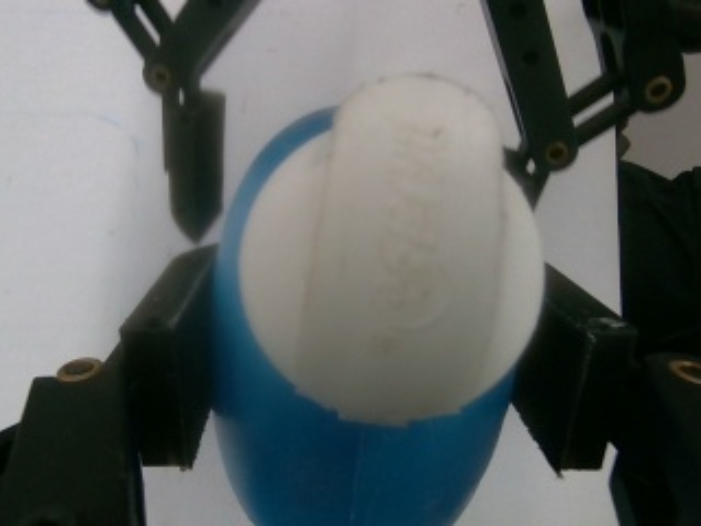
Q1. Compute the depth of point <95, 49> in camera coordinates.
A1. 29.7 cm

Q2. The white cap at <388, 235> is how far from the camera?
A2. 6.3 cm

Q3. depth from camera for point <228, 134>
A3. 29.7 cm

